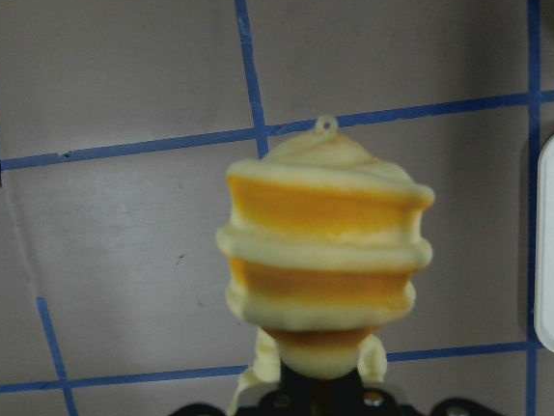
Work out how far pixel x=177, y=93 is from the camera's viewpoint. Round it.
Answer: 16 inches
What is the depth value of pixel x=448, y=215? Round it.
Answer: 16 inches
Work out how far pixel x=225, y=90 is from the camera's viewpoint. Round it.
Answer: 16 inches
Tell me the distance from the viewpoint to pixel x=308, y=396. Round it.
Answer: 5 inches
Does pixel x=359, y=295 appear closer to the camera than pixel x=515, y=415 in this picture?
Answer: Yes
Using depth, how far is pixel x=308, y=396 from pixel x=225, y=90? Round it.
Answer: 13 inches
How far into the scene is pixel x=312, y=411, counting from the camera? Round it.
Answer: 5 inches
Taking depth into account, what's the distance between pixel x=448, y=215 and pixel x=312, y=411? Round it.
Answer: 13 inches
